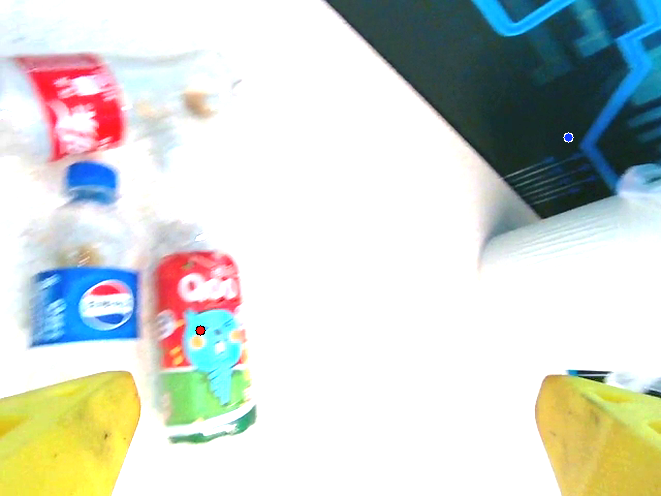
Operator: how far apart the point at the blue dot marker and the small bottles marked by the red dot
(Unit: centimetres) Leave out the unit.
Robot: 67.8
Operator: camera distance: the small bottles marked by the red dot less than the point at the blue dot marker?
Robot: Yes.
